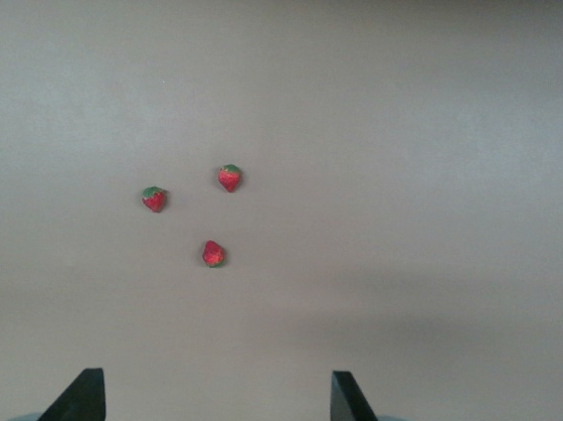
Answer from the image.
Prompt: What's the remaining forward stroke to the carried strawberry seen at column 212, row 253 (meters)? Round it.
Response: 0.40 m

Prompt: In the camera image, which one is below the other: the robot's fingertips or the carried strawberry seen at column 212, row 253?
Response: the robot's fingertips

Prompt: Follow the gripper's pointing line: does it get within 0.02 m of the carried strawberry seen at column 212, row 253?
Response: no

